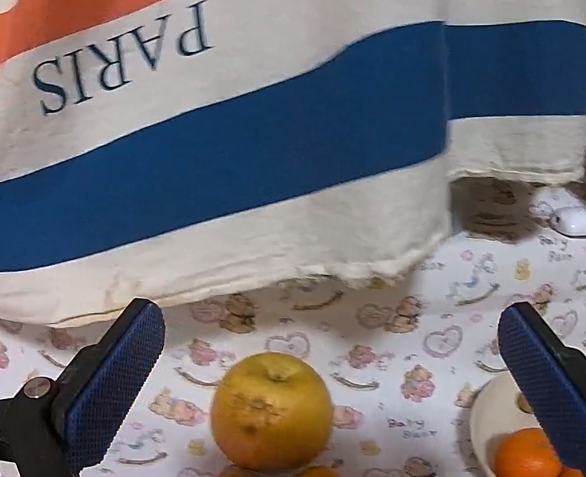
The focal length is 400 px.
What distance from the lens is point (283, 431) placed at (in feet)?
0.761

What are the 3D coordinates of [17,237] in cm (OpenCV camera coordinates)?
(-18.9, 0.6, 22.5)

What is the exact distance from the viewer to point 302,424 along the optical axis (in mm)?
237

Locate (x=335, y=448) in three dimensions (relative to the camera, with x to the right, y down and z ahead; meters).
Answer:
(0.029, 0.164, 0.279)

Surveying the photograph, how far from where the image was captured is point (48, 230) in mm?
230

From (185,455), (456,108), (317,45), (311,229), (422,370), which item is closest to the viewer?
(317,45)

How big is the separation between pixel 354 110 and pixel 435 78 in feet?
0.141

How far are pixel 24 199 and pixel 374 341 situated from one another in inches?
11.23

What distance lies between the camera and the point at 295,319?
31.0cm

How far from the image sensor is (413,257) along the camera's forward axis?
18.5 centimetres

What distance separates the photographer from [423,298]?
0.301 metres

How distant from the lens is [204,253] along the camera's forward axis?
0.761 ft

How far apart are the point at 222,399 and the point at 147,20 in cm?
24.7

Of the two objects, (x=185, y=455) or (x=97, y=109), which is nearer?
(x=97, y=109)

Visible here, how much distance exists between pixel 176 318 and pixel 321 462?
6.24 inches

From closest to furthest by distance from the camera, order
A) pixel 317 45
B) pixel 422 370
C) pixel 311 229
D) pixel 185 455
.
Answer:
pixel 317 45 < pixel 311 229 < pixel 185 455 < pixel 422 370

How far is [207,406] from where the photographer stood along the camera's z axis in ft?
1.032

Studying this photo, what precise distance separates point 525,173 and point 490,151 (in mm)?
30

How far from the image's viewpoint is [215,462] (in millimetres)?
263

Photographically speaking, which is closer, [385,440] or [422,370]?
[385,440]

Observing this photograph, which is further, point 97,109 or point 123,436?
point 123,436

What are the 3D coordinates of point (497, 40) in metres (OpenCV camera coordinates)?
(0.136, -0.130, 0.216)

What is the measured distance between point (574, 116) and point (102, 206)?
1.027 ft
